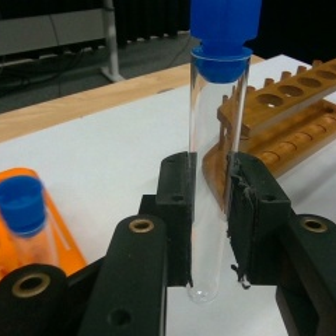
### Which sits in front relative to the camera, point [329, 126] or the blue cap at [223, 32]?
blue cap at [223, 32]

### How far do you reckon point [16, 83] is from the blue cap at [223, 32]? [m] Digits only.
2.000

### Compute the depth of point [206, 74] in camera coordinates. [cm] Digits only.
6.3

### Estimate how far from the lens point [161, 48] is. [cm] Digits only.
232.6

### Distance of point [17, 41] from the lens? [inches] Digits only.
59.6

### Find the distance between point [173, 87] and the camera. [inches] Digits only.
19.1

